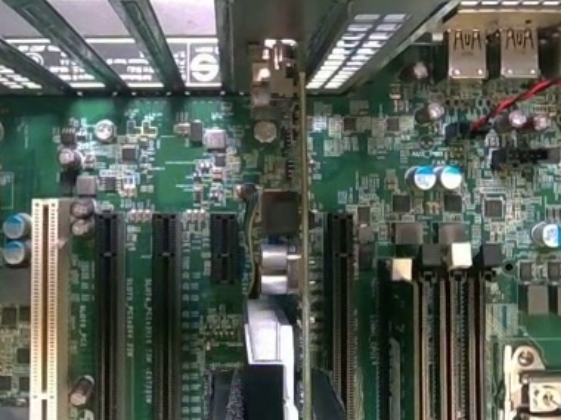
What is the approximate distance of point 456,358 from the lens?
21.7cm

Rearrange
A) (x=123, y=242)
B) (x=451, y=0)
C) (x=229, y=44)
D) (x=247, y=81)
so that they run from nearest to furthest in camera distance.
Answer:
(x=451, y=0)
(x=229, y=44)
(x=247, y=81)
(x=123, y=242)

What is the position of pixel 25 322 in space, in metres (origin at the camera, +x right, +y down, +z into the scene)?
(-0.093, 0.041, 0.206)

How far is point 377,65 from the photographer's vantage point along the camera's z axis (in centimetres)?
16.9

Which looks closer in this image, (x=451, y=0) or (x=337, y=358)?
(x=451, y=0)

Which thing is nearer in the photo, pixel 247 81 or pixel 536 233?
pixel 247 81

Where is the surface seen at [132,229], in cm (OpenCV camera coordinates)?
(-5.4, 0.7, 21.0)

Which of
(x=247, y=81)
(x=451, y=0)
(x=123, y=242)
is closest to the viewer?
(x=451, y=0)

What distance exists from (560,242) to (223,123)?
12.8cm

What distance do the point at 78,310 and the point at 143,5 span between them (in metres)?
0.133

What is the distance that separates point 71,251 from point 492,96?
0.534ft

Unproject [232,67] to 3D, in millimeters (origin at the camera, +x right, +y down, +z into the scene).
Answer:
(-14, -42, 167)

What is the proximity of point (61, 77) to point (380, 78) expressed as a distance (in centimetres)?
11.4

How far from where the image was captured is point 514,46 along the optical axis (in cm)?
20.3

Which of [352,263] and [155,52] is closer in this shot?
[155,52]

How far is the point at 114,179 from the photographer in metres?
0.209

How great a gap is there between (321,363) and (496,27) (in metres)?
0.131

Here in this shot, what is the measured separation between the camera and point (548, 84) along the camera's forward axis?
18.3 cm

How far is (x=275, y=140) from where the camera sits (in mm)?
214

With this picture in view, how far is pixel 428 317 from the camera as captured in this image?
8.47 inches

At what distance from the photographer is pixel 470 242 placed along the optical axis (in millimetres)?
220

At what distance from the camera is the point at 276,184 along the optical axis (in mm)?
214

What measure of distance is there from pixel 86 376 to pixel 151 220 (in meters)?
0.061
